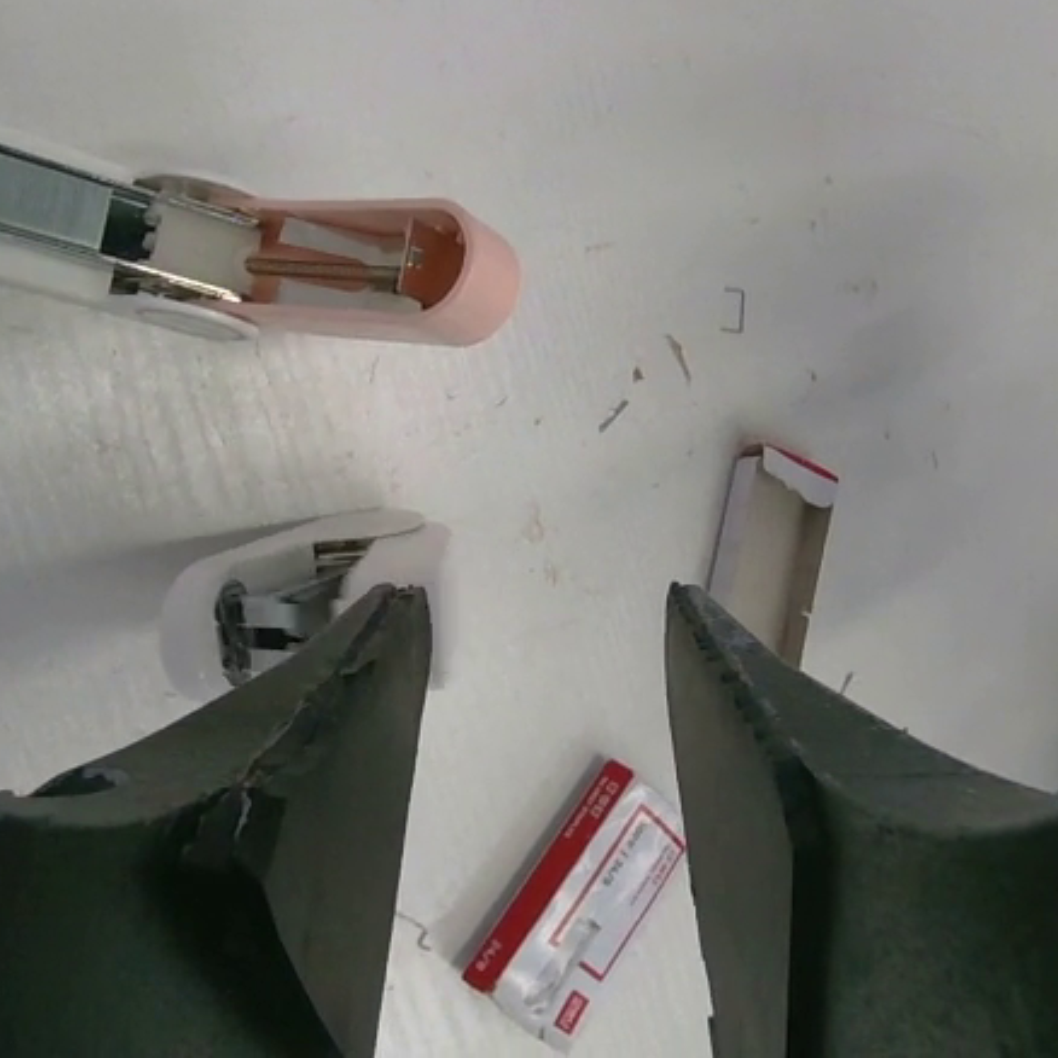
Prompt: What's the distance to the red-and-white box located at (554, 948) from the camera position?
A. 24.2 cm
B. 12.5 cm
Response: A

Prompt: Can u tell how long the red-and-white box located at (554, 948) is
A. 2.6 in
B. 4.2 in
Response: A

